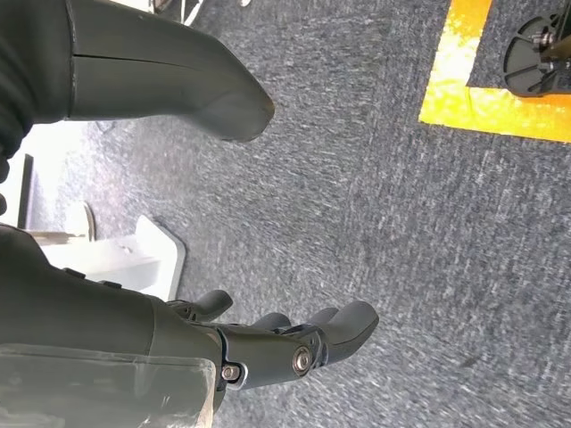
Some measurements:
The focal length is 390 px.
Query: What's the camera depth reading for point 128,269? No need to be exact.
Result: approximately 0.99 m
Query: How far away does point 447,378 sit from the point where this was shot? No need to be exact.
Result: approximately 0.55 m
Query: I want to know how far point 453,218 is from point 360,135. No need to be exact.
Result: approximately 0.21 m
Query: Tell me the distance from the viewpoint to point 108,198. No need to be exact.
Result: approximately 1.41 m
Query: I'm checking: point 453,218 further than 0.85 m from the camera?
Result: nope
